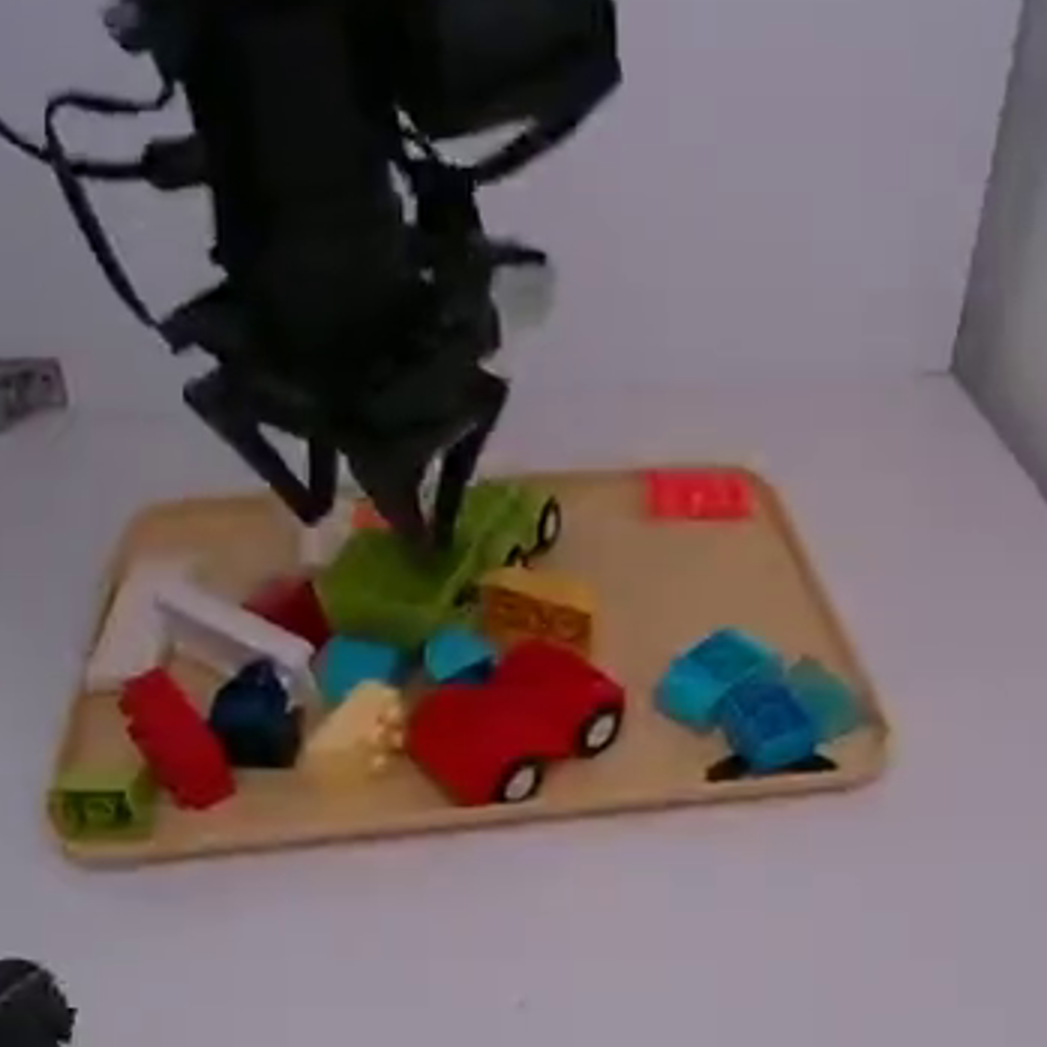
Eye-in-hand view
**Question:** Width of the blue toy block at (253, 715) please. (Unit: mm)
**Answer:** About 35 mm

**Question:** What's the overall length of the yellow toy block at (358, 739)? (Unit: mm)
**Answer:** About 48 mm

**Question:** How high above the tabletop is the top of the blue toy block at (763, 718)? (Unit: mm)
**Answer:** About 30 mm

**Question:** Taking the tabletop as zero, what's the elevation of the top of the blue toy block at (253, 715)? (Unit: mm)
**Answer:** About 37 mm

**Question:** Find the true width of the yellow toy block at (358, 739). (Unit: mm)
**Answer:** About 33 mm

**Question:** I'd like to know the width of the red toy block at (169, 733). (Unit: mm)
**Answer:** About 32 mm

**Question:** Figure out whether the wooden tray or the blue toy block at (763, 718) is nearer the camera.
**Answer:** The blue toy block

